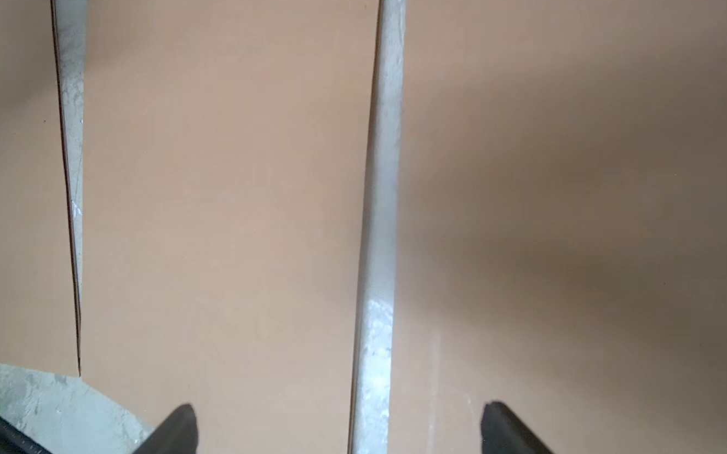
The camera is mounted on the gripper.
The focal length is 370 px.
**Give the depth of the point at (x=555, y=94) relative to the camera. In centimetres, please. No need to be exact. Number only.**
14

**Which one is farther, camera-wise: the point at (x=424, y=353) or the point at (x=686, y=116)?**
point at (x=424, y=353)

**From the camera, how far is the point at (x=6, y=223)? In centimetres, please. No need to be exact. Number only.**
34

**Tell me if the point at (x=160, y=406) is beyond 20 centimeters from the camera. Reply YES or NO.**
YES

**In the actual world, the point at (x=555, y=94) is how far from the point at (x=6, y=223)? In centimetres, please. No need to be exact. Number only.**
47

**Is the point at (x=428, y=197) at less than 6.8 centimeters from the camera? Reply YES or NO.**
NO

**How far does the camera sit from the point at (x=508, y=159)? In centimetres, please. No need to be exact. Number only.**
15

